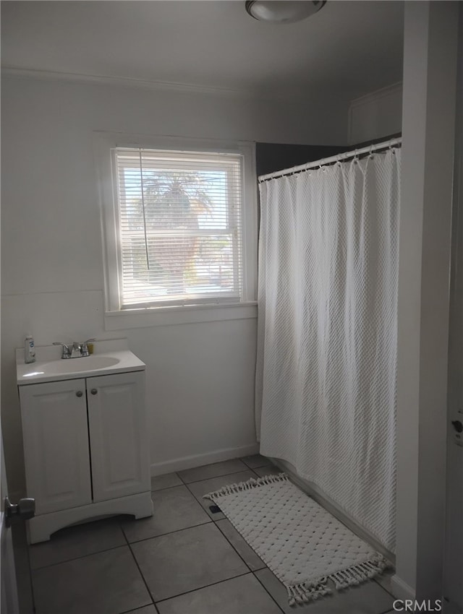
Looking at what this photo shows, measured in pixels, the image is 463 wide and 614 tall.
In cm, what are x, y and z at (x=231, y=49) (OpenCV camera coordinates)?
(0, -129, 248)

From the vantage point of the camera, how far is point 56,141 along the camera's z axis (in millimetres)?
2785

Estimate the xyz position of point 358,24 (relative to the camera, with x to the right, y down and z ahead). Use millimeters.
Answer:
(569, -1270, 2221)

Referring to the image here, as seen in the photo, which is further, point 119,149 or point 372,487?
point 119,149

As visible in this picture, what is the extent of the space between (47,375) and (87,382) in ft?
0.67

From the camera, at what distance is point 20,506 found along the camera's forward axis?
109 cm

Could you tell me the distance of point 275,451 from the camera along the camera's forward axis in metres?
3.19

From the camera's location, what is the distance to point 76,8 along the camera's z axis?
2006 mm

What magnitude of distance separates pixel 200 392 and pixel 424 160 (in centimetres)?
208

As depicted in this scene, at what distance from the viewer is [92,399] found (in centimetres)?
254

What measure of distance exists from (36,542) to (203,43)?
2.60 m

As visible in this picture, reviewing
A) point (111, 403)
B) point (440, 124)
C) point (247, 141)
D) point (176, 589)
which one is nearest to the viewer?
point (440, 124)

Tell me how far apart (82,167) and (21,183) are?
0.35 meters

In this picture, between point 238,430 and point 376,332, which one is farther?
point 238,430

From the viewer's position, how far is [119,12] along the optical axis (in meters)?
2.05

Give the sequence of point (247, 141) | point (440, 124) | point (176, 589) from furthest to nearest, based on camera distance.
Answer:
point (247, 141)
point (176, 589)
point (440, 124)

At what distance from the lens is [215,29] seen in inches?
88.5

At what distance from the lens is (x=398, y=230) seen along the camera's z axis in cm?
204

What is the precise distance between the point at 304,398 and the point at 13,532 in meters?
1.64

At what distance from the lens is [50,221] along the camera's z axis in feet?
9.22

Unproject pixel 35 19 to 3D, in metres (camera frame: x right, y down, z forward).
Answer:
(-0.83, -1.21, 2.08)

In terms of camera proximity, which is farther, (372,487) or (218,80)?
(218,80)

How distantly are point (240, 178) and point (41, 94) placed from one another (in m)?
1.28
